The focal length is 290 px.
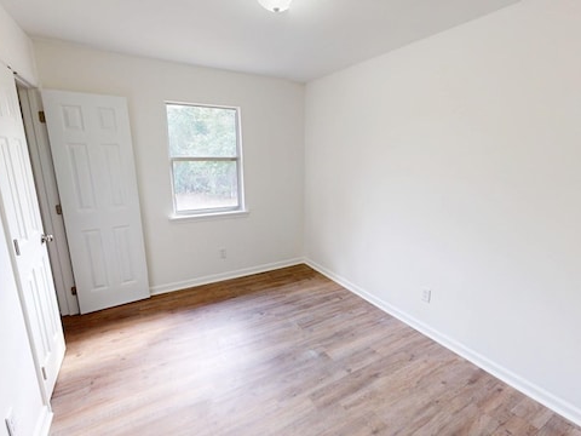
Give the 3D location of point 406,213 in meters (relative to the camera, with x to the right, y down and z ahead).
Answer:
(1.06, -0.04, 2.65)

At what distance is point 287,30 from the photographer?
2.22 m

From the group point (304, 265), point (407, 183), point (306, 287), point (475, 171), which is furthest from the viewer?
point (304, 265)

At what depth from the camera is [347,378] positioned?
206 centimetres

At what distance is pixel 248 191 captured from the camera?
368 centimetres

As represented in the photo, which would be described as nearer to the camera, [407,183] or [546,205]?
[546,205]

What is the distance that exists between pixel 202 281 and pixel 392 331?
87.4 inches

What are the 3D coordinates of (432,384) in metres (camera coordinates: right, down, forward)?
(0.98, 1.15, 2.00)

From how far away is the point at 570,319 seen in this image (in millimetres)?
1695

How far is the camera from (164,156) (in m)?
3.12

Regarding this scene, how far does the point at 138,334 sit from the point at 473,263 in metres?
2.82

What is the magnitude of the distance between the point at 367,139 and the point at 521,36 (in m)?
1.40

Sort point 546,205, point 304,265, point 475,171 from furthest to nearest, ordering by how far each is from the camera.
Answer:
point 304,265
point 475,171
point 546,205

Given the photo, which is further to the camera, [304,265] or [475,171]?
[304,265]

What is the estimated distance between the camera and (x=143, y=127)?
9.79 ft

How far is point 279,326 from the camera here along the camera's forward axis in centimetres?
269

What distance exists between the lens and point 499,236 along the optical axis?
1.99 m

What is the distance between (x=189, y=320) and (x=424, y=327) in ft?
7.09

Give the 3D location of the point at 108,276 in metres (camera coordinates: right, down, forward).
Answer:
(-1.84, 0.59, 2.97)

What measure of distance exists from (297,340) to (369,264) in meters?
1.17

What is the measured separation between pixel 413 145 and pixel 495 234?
0.96m

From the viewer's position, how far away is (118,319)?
2.82 metres

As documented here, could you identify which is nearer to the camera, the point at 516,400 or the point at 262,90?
the point at 516,400
